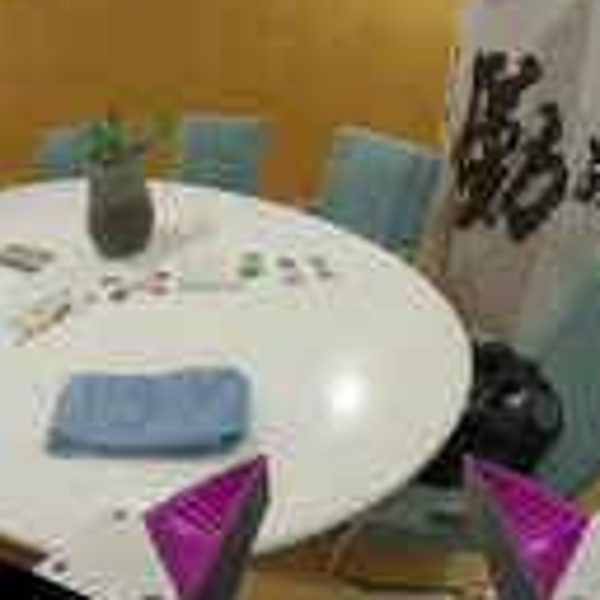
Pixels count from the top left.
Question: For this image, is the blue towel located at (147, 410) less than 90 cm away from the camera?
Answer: Yes

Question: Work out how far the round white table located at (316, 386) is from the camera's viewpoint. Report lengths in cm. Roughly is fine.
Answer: 70 cm

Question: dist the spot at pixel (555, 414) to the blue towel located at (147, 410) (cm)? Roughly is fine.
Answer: 81 cm

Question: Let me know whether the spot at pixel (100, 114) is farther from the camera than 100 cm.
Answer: Yes

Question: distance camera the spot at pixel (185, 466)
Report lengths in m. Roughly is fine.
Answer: 0.55 m

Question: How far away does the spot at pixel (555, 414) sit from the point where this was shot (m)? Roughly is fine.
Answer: 0.74 m

